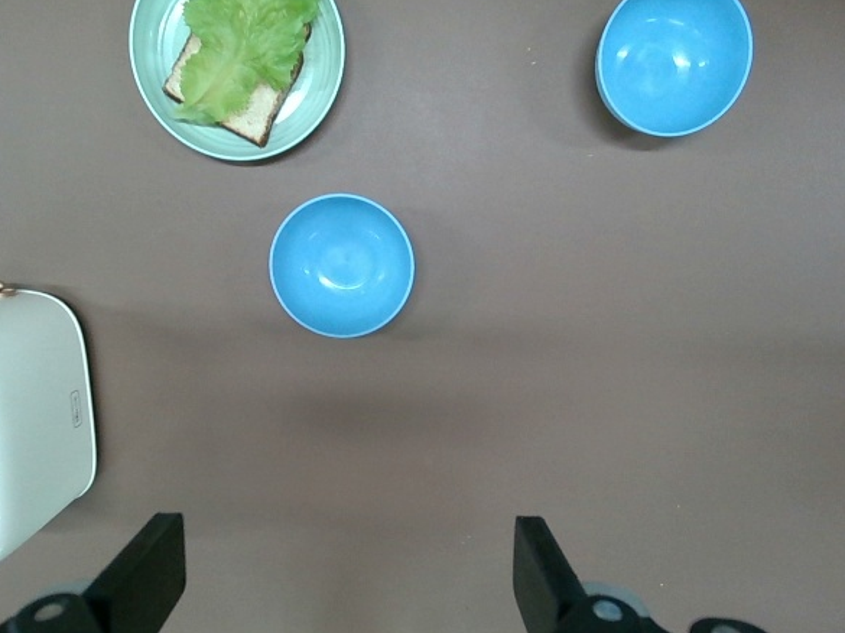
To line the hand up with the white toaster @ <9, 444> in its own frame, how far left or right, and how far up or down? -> Move the gripper 307 millimeters to the left and 71 millimeters down.
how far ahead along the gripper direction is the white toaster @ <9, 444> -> Looks like 295 millimeters.
